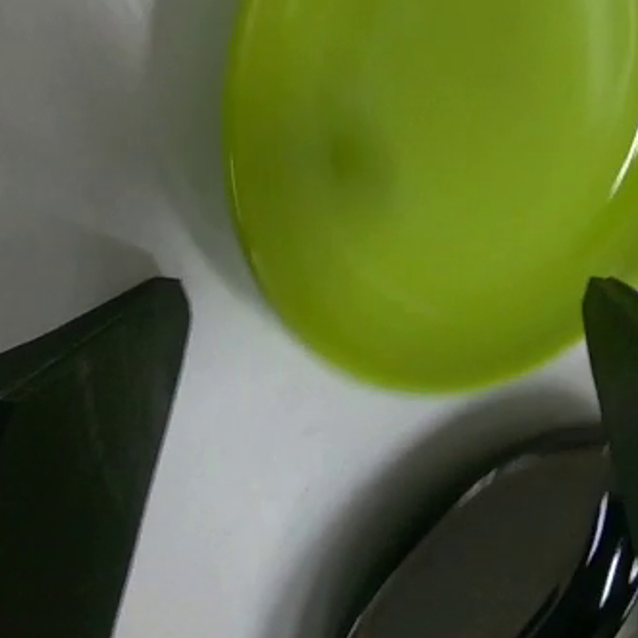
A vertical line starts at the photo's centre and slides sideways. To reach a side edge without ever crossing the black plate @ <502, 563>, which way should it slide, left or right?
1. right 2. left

2

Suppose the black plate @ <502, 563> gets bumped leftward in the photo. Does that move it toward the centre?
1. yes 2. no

1

